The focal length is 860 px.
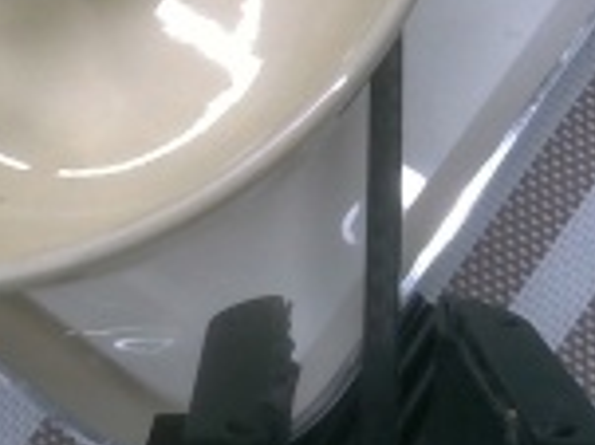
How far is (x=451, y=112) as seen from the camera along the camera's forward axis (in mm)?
162

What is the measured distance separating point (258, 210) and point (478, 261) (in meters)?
0.042

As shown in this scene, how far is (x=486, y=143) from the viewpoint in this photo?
0.528ft

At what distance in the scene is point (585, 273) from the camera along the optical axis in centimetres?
15.6

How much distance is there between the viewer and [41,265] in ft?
0.290

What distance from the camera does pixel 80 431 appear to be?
0.134 m

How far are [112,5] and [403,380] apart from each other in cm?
8.4

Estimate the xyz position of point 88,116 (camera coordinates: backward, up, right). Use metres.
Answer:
(-0.152, 0.018, -0.037)

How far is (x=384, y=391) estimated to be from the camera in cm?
12.7

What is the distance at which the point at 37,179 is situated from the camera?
149 millimetres

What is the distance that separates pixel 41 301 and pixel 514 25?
102 mm

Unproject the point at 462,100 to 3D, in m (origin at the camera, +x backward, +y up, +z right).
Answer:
(-0.162, 0.022, 0.031)

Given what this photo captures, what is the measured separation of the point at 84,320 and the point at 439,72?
0.263 feet

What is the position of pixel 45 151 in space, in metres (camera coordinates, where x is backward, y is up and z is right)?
(-0.151, 0.012, -0.044)

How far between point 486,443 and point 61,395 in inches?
3.16

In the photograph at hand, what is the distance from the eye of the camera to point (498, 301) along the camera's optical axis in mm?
156

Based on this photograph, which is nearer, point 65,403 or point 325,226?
point 65,403

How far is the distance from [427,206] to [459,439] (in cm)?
7.3

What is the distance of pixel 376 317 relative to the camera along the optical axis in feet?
0.442
